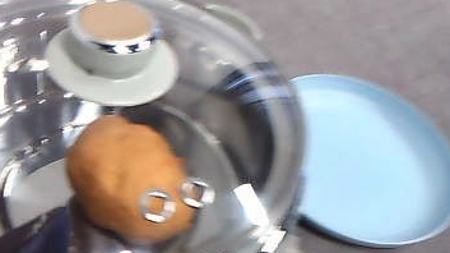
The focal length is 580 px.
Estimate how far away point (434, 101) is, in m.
0.653
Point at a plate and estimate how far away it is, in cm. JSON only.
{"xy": [386, 187], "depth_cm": 53.2}
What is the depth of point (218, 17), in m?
0.441
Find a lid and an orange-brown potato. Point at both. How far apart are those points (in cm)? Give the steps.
Lid: pixel (0, 72), depth ≈ 38.8 cm
Orange-brown potato: pixel (120, 159), depth ≈ 36.4 cm
Gap in the image plane ≈ 10.2 cm
Depth gap = 38.8 - 36.4 = 2.4 cm
Distance = √(gap in the image plane² + depth gap²) = √(10.2² + 2.4²) = 10.5 cm
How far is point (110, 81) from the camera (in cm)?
30.7
